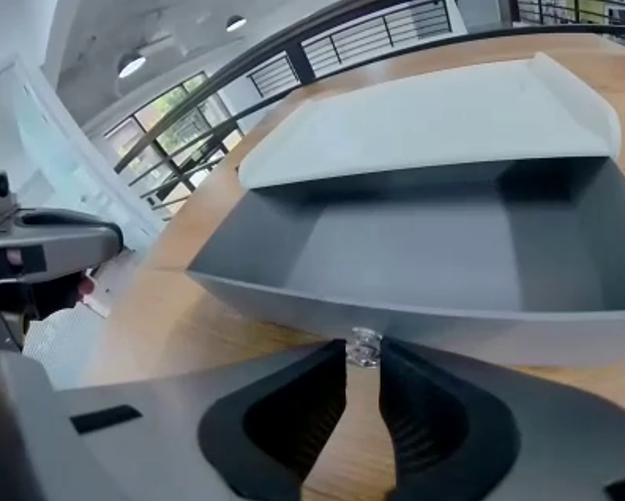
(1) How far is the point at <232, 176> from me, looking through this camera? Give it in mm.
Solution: approx. 443 mm
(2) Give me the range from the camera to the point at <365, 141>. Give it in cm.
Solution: approx. 14.1 cm
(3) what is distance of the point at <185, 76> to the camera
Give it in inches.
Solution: approx. 205.6 in
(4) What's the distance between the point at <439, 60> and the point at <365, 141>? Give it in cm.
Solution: approx. 50.3 cm
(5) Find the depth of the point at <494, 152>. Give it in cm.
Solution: approx. 8.4 cm
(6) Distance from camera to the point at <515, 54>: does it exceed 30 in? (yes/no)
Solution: no
